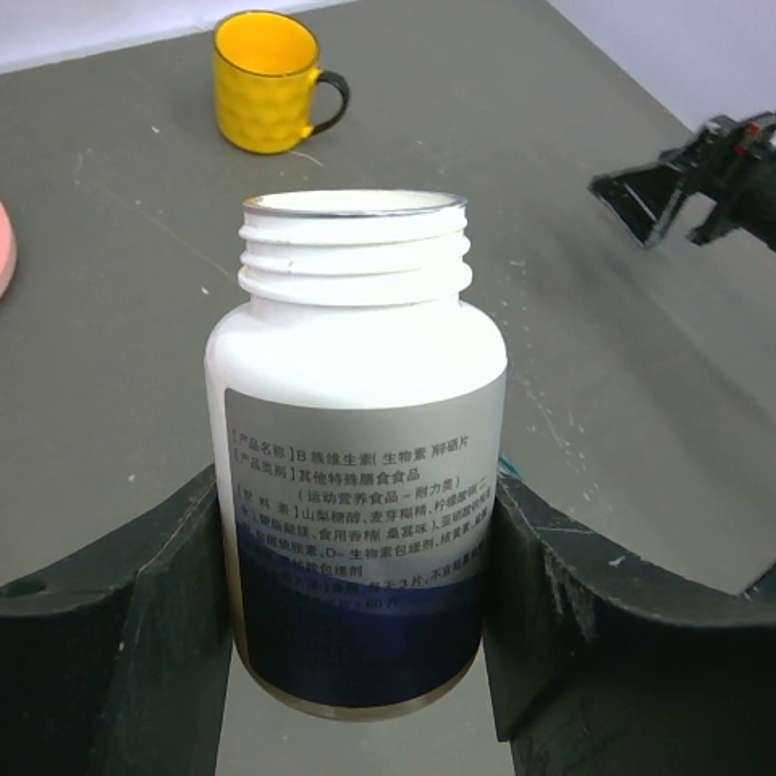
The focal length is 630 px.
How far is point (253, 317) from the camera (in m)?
0.10
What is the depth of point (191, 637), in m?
0.10
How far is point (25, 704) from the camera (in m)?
0.05
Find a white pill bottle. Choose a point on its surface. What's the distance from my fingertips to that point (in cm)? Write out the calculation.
Where the fingertips would meet: pixel (358, 470), depth ≈ 14.9 cm
White pill bottle: pixel (354, 379), depth ≈ 8.7 cm
Ahead = object depth − fingertip depth = 8.7 − 14.9 = -6.2 cm
Right of the fingertips ≈ -0.1 cm
Down from the fingertips ≈ -2.1 cm
Distance = √(ahead² + right² + down²) = √((-6.2)² + (-0.1)² + (-2.1)²) = 6.5 cm
